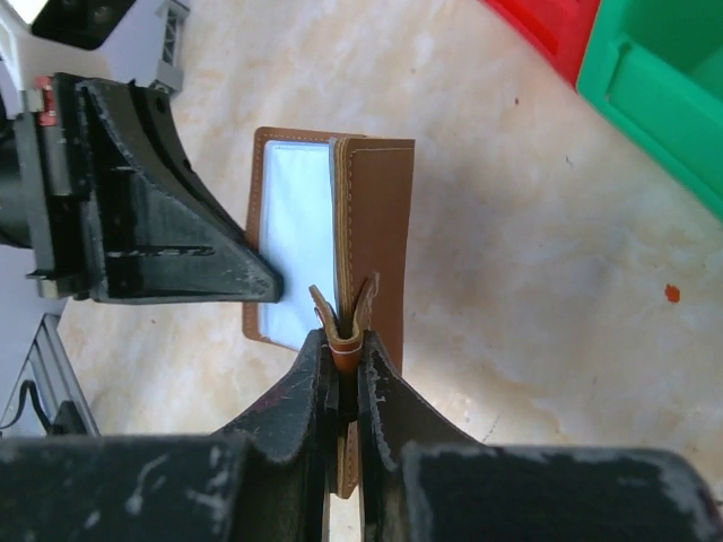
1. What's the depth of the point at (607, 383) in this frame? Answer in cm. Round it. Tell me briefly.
Close to 19 cm.
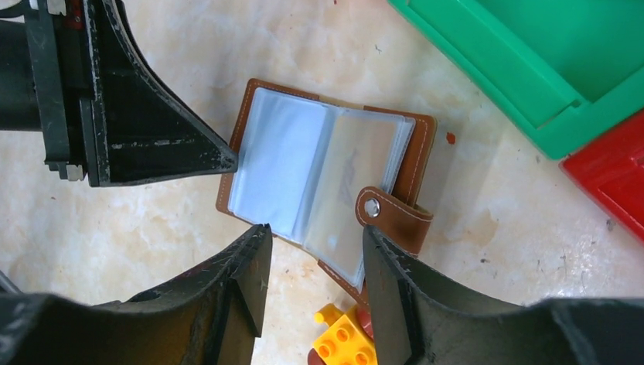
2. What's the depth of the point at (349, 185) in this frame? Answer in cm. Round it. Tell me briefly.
Close to 19 cm.
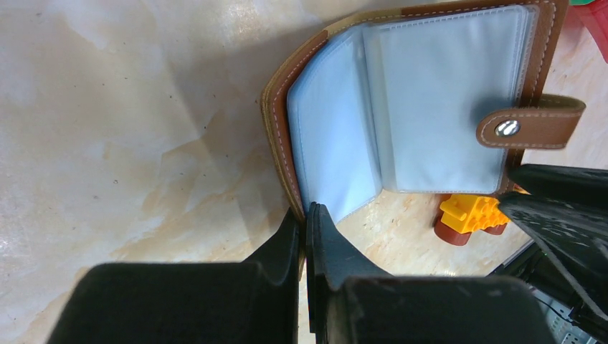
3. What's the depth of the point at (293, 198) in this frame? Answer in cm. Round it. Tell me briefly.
Close to 12 cm.
